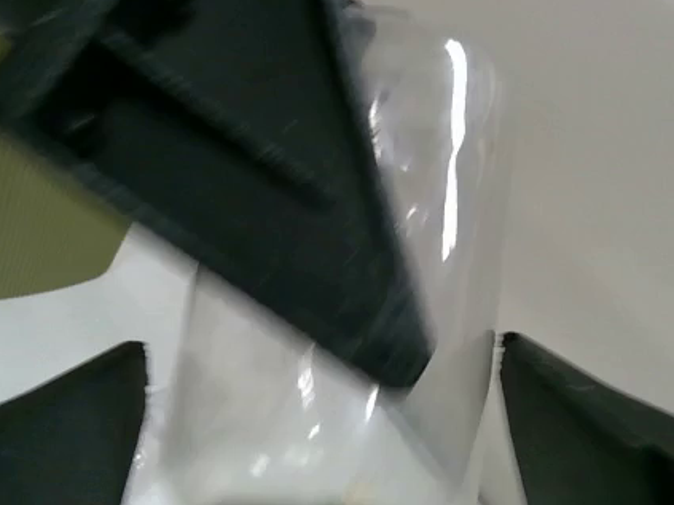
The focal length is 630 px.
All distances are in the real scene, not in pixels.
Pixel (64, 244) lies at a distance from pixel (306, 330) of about fifty-six centimetres.
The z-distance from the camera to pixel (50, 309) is sixty-three centimetres.
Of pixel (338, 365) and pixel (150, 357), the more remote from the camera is pixel (150, 357).
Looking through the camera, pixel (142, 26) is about eleven centimetres away.
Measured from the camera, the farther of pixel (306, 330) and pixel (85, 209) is pixel (85, 209).
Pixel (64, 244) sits sixty-one centimetres from the camera.
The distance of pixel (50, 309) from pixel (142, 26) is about fifty-nine centimetres.
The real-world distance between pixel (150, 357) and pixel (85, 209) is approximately sixteen centimetres.
